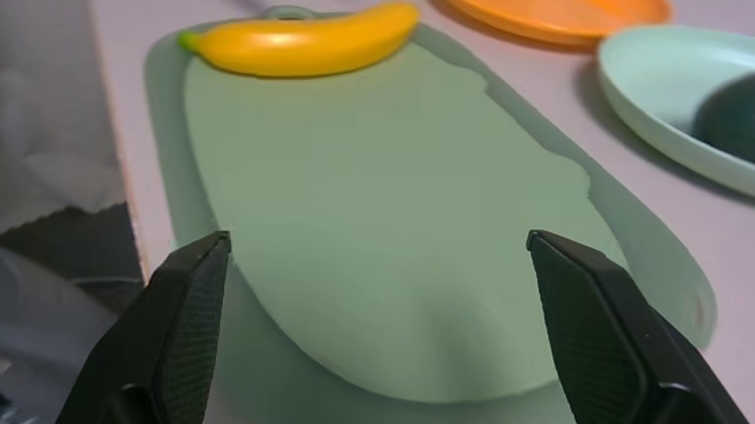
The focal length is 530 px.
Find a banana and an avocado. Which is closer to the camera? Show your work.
Banana: at (323, 46), depth: about 31.4 cm
Avocado: at (735, 120), depth: about 26.1 cm
Comparison: 26.1 < 31.4
Answer: avocado
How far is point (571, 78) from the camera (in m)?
0.355
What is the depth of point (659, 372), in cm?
7.8
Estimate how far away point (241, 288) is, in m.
0.208
